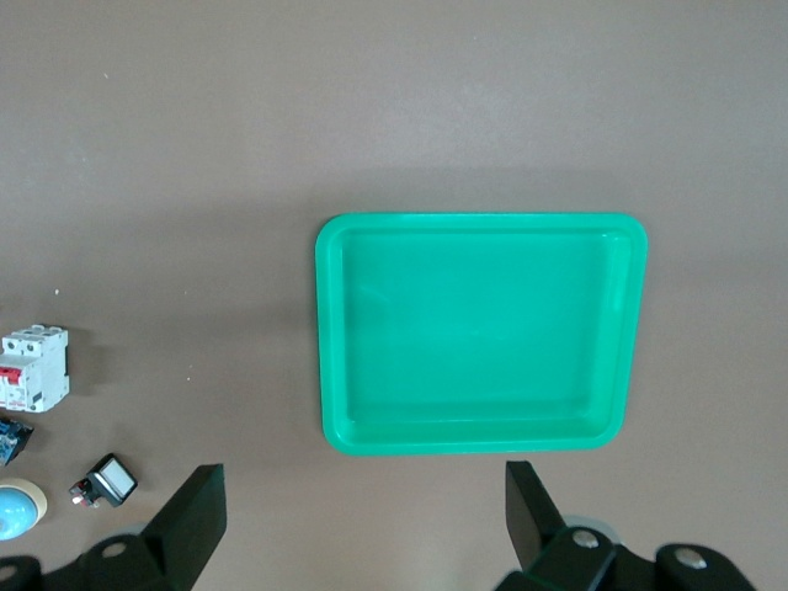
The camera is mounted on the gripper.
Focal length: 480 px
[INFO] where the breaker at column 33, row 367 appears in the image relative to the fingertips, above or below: Above.
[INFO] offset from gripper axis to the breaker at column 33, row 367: Left 33.5 cm and down 4.1 cm.
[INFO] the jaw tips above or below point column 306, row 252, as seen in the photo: Below.
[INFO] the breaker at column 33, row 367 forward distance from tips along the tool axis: 28.9 cm.
